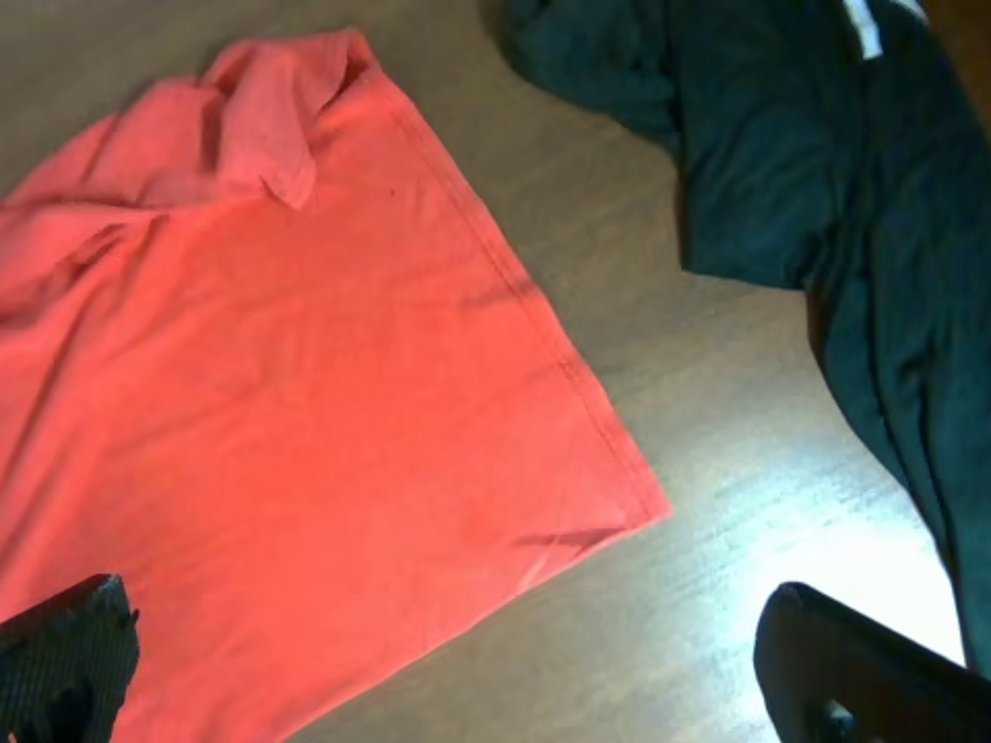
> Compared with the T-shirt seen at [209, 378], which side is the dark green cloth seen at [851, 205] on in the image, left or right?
Right.
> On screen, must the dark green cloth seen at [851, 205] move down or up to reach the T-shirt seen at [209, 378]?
Down.
